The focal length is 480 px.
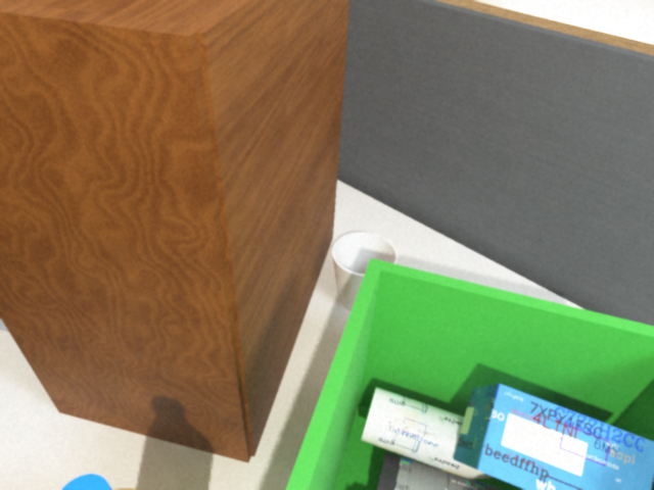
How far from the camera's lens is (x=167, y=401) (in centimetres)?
45.3

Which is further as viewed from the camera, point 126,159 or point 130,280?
point 130,280

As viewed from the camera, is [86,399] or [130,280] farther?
[86,399]

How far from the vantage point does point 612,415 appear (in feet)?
1.423

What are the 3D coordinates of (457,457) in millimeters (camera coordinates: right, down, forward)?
(112, 183, 410)

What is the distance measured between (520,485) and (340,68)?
46.4 centimetres

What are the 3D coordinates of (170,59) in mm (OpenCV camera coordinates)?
(-75, -88, 227)

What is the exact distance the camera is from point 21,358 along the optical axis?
0.581m

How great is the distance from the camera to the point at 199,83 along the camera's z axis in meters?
0.235

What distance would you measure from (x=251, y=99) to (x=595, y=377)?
14.28 inches

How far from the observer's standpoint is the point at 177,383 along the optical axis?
0.426m

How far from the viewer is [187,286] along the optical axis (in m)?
0.334

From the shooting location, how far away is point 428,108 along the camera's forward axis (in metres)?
0.720

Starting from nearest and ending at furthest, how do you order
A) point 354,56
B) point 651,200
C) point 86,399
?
point 86,399
point 651,200
point 354,56

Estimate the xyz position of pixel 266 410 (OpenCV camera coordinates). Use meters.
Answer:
(-0.066, 0.180, 0.518)

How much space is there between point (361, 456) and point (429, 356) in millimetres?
140

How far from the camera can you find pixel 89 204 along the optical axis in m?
0.304

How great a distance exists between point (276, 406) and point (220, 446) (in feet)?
0.267

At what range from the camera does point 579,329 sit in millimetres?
383

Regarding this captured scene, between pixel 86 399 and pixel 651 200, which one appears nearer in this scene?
pixel 86 399

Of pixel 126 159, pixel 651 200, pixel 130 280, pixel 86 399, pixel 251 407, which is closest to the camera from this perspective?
pixel 126 159

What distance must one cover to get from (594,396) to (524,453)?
0.118 meters

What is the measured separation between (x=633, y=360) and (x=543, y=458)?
0.375 ft
